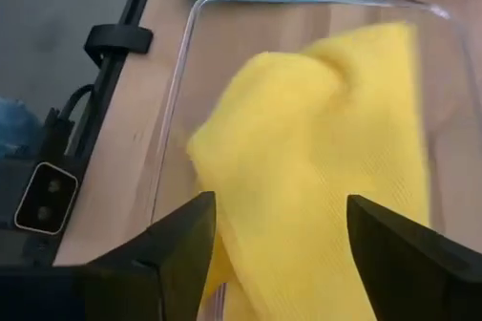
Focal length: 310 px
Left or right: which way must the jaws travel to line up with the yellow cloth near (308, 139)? Right, I think.
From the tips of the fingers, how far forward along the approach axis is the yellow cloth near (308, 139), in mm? Around 64 mm to go.
